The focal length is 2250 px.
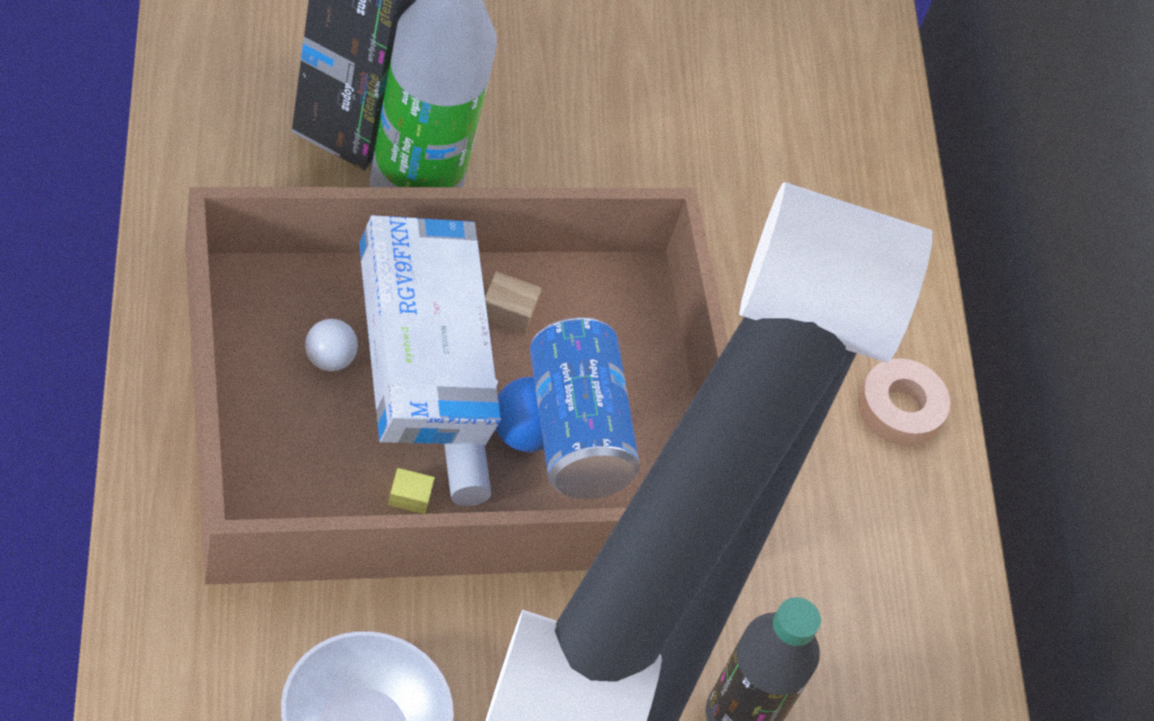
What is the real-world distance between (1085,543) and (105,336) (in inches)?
45.92

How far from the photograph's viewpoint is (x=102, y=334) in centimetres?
247.1

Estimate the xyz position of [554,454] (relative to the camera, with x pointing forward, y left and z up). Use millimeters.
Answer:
(1607, 16, -67)

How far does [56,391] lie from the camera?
242.1cm

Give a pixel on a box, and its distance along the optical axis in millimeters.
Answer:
(428, 332), 1676 millimeters

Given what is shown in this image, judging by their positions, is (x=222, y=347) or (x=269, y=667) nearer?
(x=269, y=667)

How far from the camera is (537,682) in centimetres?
109.5

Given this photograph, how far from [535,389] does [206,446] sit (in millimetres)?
252

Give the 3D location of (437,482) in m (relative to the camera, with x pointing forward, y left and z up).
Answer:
(1.692, 0.105, -0.092)

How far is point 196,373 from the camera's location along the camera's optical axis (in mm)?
1669

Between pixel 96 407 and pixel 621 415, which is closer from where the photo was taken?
pixel 621 415

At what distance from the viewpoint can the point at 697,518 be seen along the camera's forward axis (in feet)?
3.54

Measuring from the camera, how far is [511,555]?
64.61 inches

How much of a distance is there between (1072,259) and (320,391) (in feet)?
2.03

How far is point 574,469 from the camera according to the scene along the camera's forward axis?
1.60 metres

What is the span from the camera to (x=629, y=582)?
1.09 meters

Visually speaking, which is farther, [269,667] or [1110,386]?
[1110,386]

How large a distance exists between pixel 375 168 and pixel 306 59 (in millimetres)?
103
